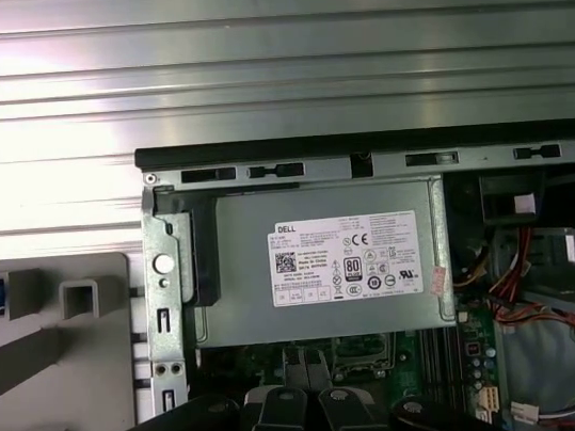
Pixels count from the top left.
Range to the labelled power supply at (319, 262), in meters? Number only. 0.217
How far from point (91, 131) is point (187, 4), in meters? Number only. 0.146
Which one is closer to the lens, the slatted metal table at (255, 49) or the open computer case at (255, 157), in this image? open computer case
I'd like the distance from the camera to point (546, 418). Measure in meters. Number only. 0.367
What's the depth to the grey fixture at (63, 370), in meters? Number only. 0.357
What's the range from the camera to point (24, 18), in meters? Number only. 0.372
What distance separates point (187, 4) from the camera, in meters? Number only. 0.379
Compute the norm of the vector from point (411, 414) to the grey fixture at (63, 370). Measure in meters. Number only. 0.346
